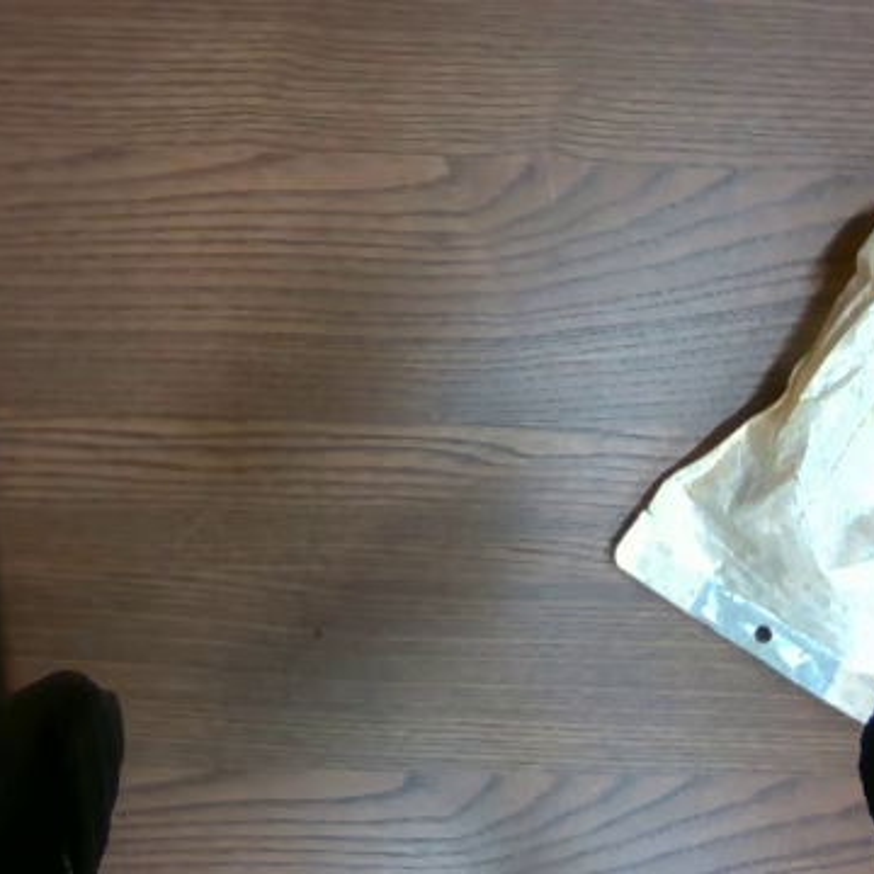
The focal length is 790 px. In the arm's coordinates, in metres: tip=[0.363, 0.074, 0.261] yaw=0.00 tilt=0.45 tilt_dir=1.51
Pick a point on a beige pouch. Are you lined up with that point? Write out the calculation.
Beige pouch: at (807, 537)
Spot straight below the gripper: (464, 507)
Offset right in the picture: about 0.144 m
Offset up in the picture: about -0.008 m
Picture right, in the arm's axes = (cos(yaw), sin(yaw)) = (cos(0.00), sin(0.00)) = (1.000, 0.000)
Picture up, in the arm's axes = (-sin(yaw), cos(yaw)) = (0.000, 1.000)
Move = offset right * picture right + offset up * picture up = 0.144 * (1.000, 0.000) + (-0.008) * (0.000, 1.000) = (0.144, -0.008) m
New position = tip + move = (0.363, 0.074) + (0.144, -0.008) = (0.507, 0.066) m
Distance to move = sqrt(0.144^2 + (-0.008)^2) = 0.144 m
Lined up (within 0.02 m)? 0.144 >= 0.02, so no
